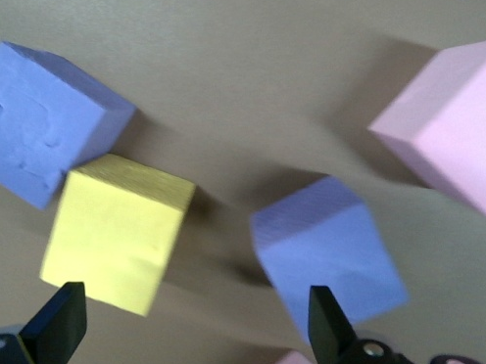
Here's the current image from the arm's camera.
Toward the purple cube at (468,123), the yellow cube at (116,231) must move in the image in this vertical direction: up.
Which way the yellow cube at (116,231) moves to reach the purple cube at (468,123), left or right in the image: right.
